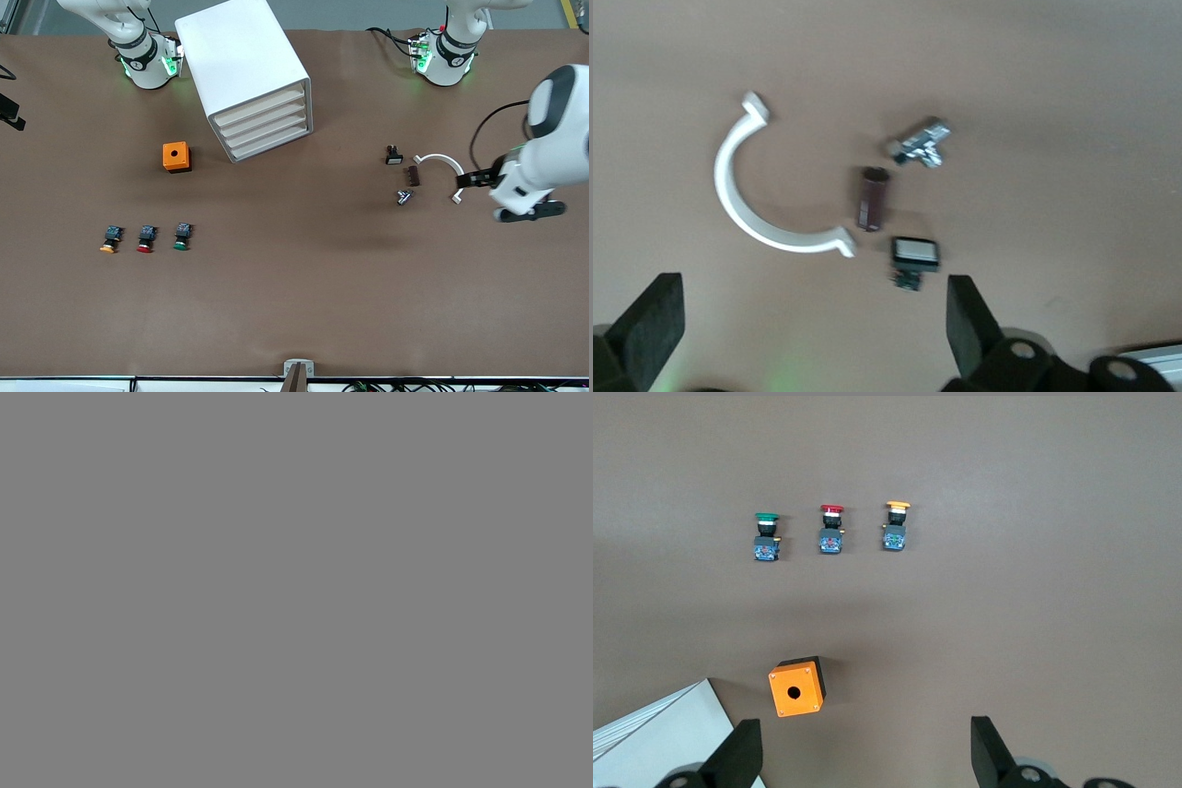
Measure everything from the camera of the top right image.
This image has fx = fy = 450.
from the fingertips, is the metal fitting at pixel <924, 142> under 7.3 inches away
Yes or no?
no

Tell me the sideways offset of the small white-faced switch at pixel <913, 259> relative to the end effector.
Roughly 3.3 inches right for the small white-faced switch at pixel <913, 259>.

